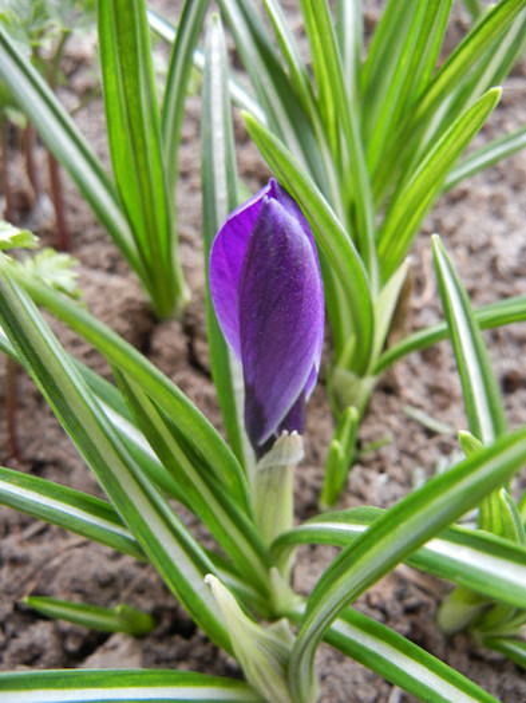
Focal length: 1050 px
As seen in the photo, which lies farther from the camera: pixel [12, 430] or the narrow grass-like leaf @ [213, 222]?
Pixel [12, 430]
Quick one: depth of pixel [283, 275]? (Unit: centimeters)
Roughly 13.9 cm
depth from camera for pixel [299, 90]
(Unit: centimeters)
Roughly 18.6 cm
